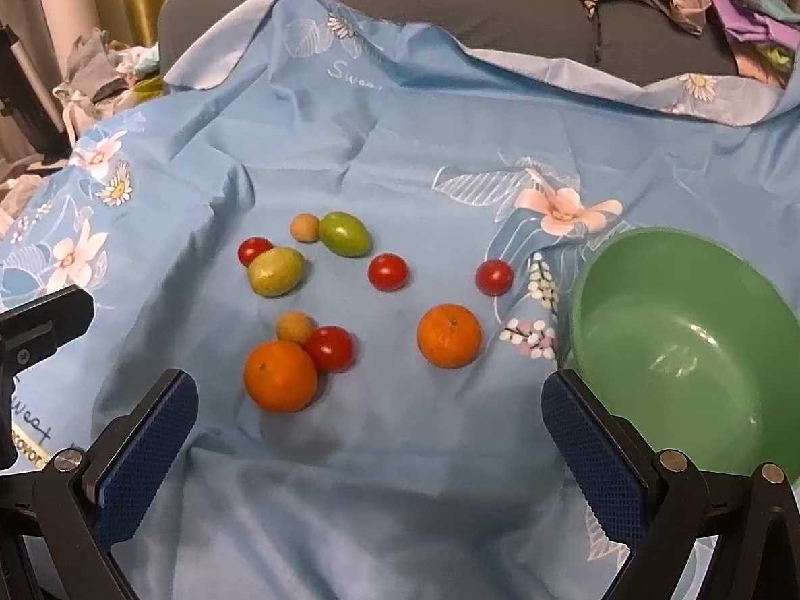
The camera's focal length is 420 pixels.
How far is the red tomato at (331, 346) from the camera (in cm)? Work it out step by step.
True size ≈ 3.3 cm
Opposite edges: (318, 328), (347, 369)
Size in the image = √((347 - 318)² + (369 - 328)²) = 50 px
Depth = focal length × true size / size in the image = 420 × 3.3 / 50 = 27.7 cm
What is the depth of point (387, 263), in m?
0.309
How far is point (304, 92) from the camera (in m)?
0.553
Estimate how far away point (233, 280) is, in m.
0.328
